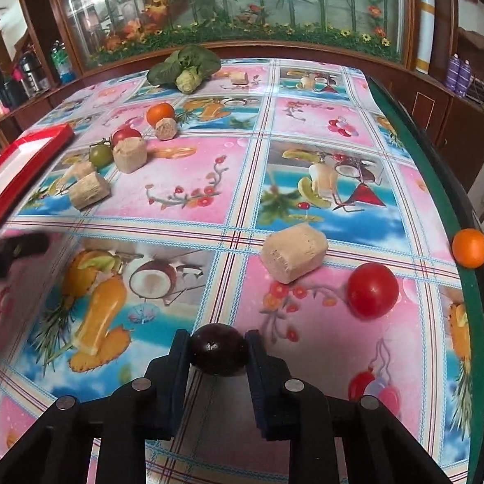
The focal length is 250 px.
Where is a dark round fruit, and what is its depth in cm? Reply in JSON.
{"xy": [217, 348], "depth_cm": 10.5}
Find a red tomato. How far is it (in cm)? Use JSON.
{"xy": [373, 288], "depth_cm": 11.4}
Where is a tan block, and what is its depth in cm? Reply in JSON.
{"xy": [293, 251], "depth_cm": 12.7}
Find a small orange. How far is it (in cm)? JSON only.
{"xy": [162, 110], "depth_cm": 25.5}
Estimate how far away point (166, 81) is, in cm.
35.4
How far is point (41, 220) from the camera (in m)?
0.221
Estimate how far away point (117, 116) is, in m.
0.341
